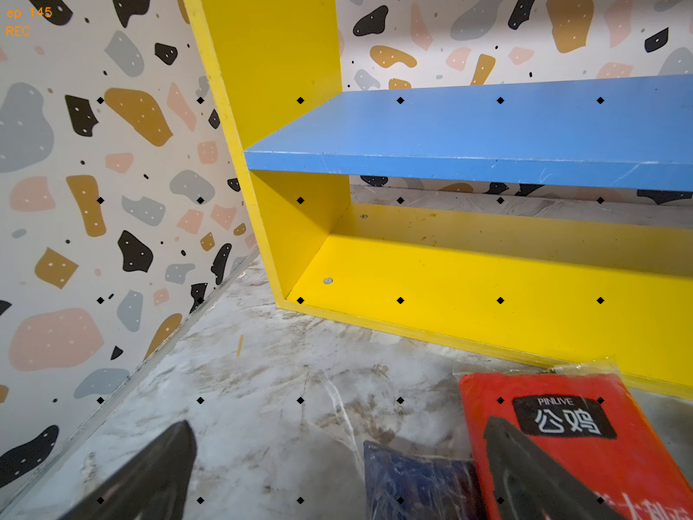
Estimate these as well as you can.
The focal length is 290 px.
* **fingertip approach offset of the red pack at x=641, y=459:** 1.9 cm
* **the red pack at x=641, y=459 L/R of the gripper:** right
